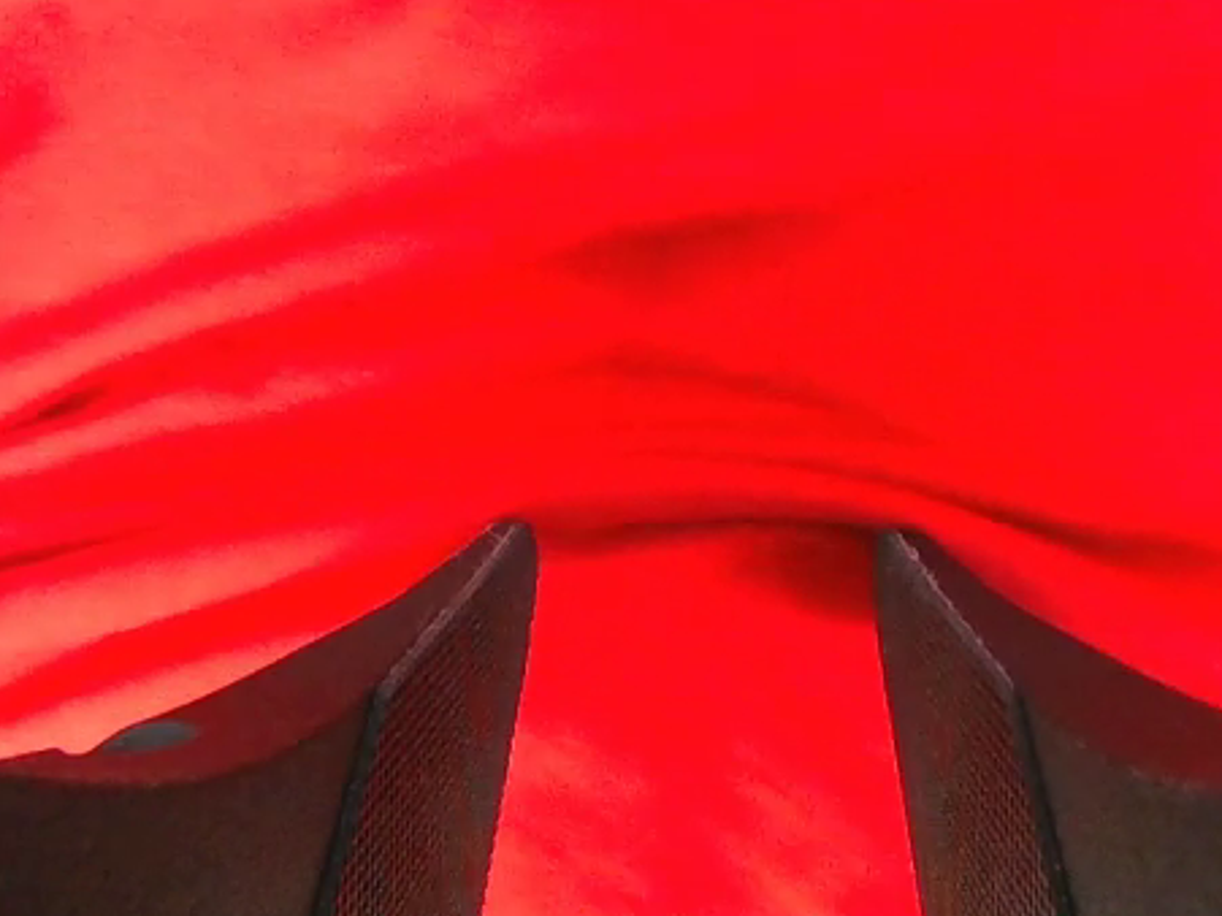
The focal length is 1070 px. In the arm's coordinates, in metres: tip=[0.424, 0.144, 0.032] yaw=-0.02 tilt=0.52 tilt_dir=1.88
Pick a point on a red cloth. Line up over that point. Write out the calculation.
Red cloth: pixel (1030, 155)
Going straight down, the gripper lands at: (708, 524)
Gap right in the picture ≈ 0.040 m
Gap up in the picture ≈ 0.053 m
Picture right, in the arm's axes = (cos(yaw), sin(yaw)) = (cos(-0.02), sin(-0.02)) = (1.000, -0.020)
Picture up, in the arm's axes = (-sin(yaw), cos(yaw)) = (0.020, 1.000)
Move = gap right × picture right + gap up × picture up = 0.040 × (1.000, -0.020) + 0.053 × (0.020, 1.000) = (0.041, 0.052) m
New position = tip + move = (0.424, 0.144) + (0.041, 0.052) = (0.465, 0.196) m
Length of the move = √(0.041² + 0.052²) = 0.066 m
Lined up to begin with (within 0.02 m)? 0.066 ≥ 0.02, so no
